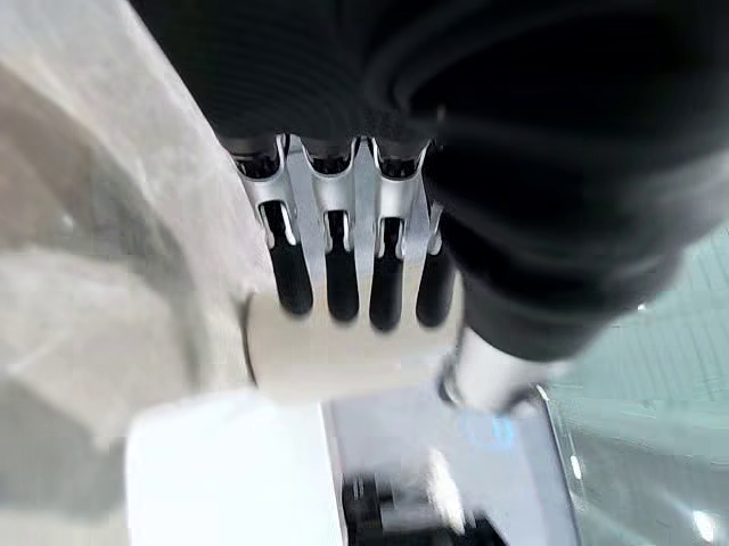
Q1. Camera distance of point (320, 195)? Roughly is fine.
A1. About 14 cm

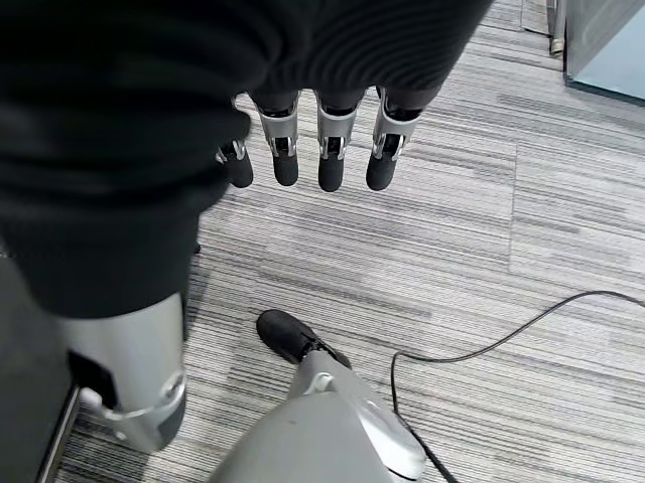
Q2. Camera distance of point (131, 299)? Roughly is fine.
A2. About 7 cm

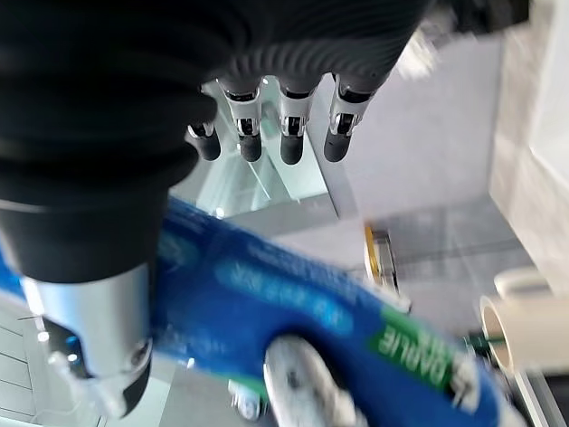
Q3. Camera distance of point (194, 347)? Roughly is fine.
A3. About 10 cm

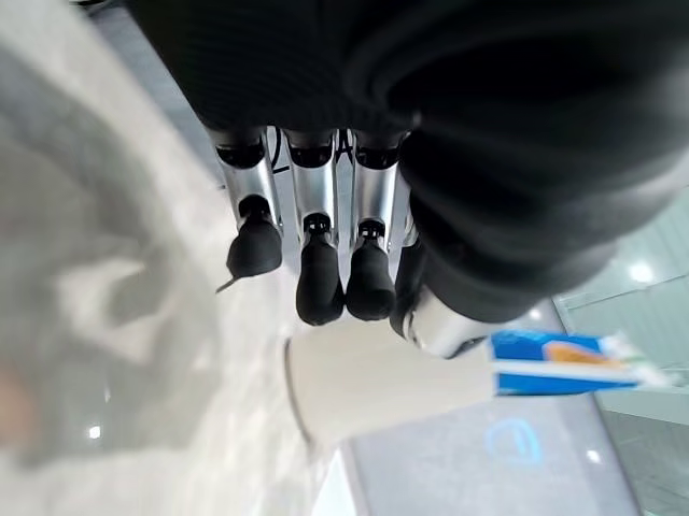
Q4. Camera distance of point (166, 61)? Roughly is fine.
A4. About 7 cm

